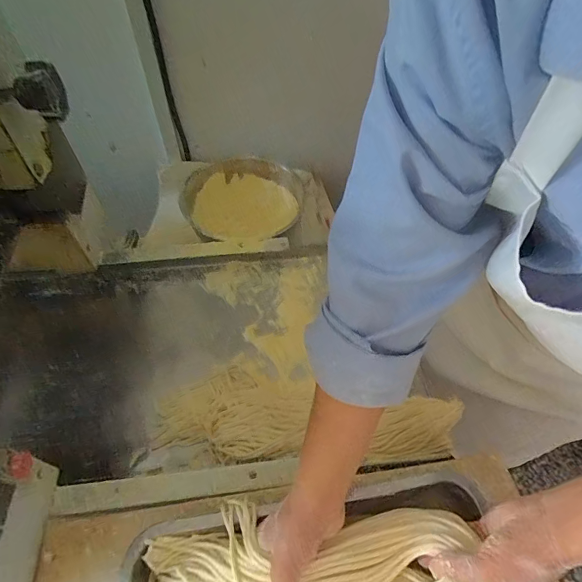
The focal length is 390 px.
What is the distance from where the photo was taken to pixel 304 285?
0.74 metres

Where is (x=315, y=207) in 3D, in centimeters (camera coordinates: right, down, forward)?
(5.9, -20.2, 93.8)

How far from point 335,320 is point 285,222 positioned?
626 mm

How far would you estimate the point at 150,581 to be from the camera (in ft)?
1.32

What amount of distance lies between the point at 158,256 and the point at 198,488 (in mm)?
399

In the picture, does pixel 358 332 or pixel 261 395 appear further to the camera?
pixel 261 395

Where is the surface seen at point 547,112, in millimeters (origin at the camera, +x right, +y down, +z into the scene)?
(124, -86, 188)

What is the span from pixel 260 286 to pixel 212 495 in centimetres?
37.2

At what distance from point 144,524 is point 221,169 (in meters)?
0.69

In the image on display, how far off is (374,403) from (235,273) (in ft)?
1.58

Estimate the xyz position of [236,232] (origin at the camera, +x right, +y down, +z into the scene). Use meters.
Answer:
(-0.127, -0.138, 0.916)

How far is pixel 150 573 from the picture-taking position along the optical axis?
40.4 cm

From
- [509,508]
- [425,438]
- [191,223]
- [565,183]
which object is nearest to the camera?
[565,183]

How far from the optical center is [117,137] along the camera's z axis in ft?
2.76

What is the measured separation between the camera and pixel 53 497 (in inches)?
18.34

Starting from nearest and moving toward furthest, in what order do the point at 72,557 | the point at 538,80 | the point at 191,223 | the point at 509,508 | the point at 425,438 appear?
the point at 538,80, the point at 509,508, the point at 72,557, the point at 425,438, the point at 191,223

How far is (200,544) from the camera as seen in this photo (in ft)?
1.32

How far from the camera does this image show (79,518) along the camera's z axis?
46.3cm

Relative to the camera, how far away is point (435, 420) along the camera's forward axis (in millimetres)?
577

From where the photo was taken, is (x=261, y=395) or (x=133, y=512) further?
(x=261, y=395)

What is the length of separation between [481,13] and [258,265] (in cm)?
62.2

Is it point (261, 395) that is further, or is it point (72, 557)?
point (261, 395)

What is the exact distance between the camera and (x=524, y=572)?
0.32 m
